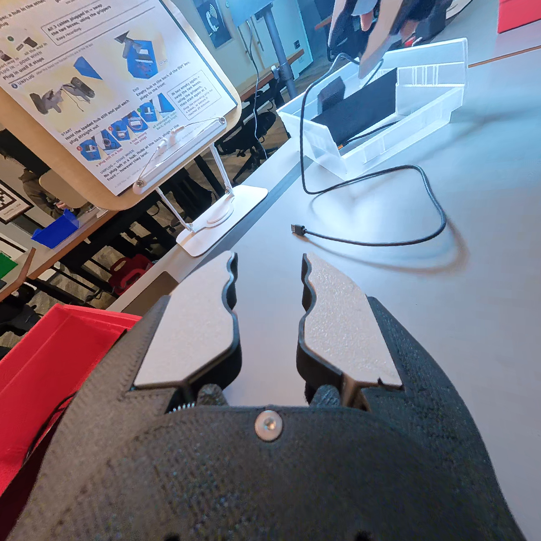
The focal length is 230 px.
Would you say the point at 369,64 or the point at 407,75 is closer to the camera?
the point at 369,64

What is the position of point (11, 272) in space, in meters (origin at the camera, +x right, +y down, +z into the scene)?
(-1.556, 0.013, 1.366)

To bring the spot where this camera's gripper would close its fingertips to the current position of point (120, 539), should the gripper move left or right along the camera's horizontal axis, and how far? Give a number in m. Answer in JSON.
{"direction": "left", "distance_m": 0.024}

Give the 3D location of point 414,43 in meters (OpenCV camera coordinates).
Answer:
(0.436, -0.688, 0.689)

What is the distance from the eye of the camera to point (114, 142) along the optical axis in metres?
0.370

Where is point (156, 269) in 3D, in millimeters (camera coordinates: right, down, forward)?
(-262, -2, 522)

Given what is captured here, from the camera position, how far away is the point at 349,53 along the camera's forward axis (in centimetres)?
282.2

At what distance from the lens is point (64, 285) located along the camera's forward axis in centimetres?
296.3

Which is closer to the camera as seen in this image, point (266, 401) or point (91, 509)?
point (91, 509)

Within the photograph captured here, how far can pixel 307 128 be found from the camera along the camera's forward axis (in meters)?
0.404

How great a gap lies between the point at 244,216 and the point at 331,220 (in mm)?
207

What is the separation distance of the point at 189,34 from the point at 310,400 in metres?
0.605

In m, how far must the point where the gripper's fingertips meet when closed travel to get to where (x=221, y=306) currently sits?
0.064

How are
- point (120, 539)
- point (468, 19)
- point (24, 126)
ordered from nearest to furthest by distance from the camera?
point (120, 539) → point (24, 126) → point (468, 19)

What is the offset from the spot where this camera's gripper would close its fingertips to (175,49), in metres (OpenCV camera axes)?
(-0.165, -0.377, 0.252)

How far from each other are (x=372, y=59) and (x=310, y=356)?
14.83 inches

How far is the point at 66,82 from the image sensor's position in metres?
0.342

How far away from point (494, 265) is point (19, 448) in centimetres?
62.0

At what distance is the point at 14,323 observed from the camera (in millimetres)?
1436

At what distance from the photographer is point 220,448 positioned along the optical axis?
0.152 feet

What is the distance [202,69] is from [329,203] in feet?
1.119

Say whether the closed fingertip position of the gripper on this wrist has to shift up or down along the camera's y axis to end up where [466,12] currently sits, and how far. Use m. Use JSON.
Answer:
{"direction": "up", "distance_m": 0.774}

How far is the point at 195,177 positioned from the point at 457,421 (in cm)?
421.1

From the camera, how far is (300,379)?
221 mm

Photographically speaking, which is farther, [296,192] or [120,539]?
[296,192]

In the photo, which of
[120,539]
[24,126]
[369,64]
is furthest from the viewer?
[24,126]

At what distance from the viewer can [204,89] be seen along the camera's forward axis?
41.9 centimetres
